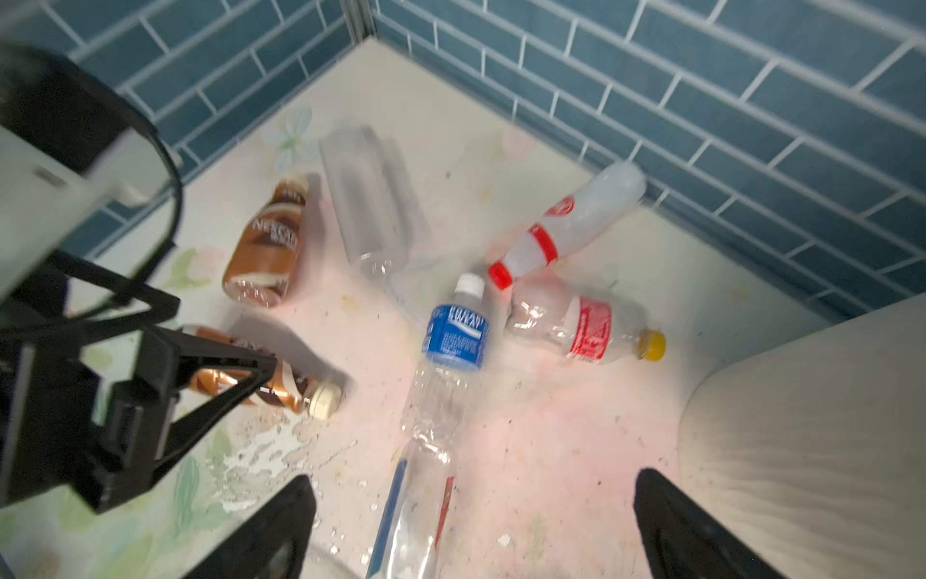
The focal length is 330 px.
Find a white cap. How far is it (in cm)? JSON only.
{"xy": [326, 399], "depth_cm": 32.8}
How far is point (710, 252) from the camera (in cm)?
42.5
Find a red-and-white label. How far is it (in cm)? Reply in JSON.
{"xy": [593, 332], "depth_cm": 32.5}
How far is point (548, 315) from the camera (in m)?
0.350
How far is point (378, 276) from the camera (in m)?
0.407
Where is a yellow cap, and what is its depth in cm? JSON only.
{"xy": [651, 338], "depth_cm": 33.9}
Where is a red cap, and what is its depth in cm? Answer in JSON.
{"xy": [499, 274], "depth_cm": 38.0}
